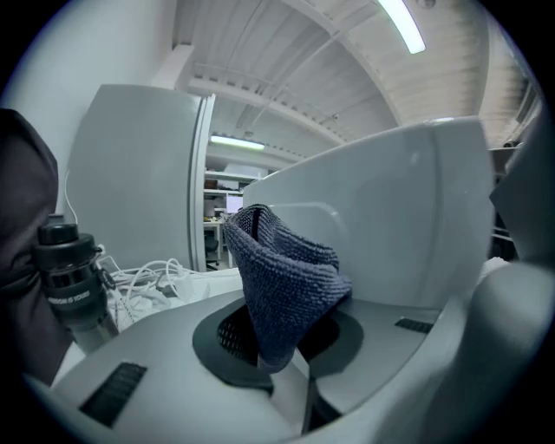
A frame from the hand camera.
Say whether the cloth @ (x=286, y=286) sits closer to the lens than the surface at (x=297, y=120) does.
Options: Yes | No
=> Yes
Which is more close to camera, the surface at (x=292, y=127) or the surface at (x=294, y=146)?
Options: the surface at (x=292, y=127) | the surface at (x=294, y=146)
=> the surface at (x=292, y=127)
How far is the surface at (x=324, y=123) from me, looking through this camera?
Options: 3 ft | 5 ft | 8 ft | 2 ft
=> 8 ft
closer to camera: the surface at (x=264, y=105) or the surface at (x=257, y=161)?
Options: the surface at (x=264, y=105) | the surface at (x=257, y=161)
=> the surface at (x=264, y=105)
How far off is the cloth @ (x=286, y=286) from the surface at (x=324, y=123)?
Options: 24 ft | 5 ft | 11 ft | 52 ft
=> 11 ft
